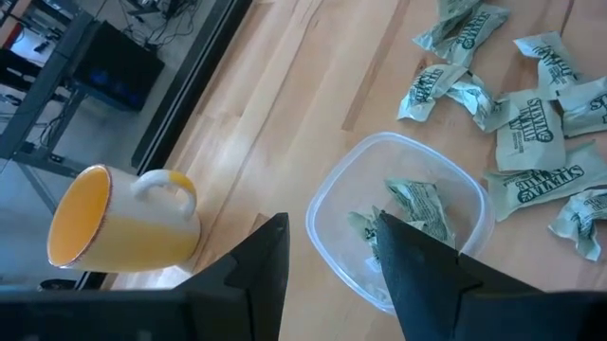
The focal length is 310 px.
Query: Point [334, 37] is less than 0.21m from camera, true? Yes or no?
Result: No.
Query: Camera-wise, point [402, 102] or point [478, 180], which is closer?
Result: Point [478, 180].
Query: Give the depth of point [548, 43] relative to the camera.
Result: Approx. 0.191m.
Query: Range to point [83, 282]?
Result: Approx. 0.363m.
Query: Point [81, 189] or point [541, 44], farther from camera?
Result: Point [81, 189].
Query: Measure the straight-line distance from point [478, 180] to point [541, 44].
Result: Approx. 0.094m.
